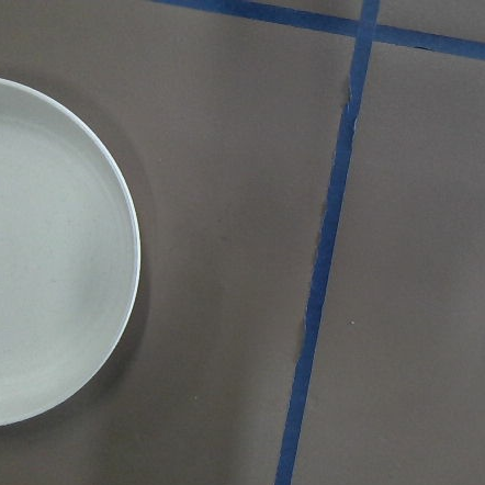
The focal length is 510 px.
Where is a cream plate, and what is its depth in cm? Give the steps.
Position in the image: (26, 251)
Opposite edges: (50, 98), (50, 408)
Span in pixels = 408 - 98 = 310 px
Physical span: about 18.4 cm
Depth = focal length * physical span / span in pixels = 510 * 18.4 / 310 = 30.3 cm
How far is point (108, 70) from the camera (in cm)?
31.2
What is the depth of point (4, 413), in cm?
30.6
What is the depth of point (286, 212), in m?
0.314
